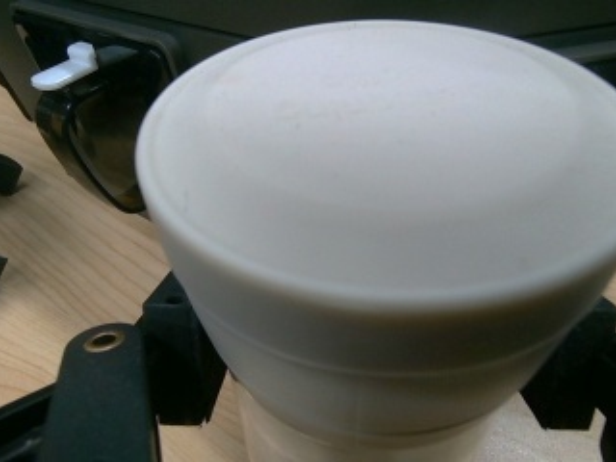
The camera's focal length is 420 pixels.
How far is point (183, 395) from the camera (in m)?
0.073
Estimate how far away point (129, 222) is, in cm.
20.3
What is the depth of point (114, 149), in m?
0.131
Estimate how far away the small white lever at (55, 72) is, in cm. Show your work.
Physical span: about 1.9 cm
Endpoints: (32, 86), (95, 51)
Span in the image = sqrt((95 - 32)^2 + (86 - 51)^2) = 72 px
Depth = focal length * physical span / span in the image = 420 * 1.9 / 72 = 11.1 cm
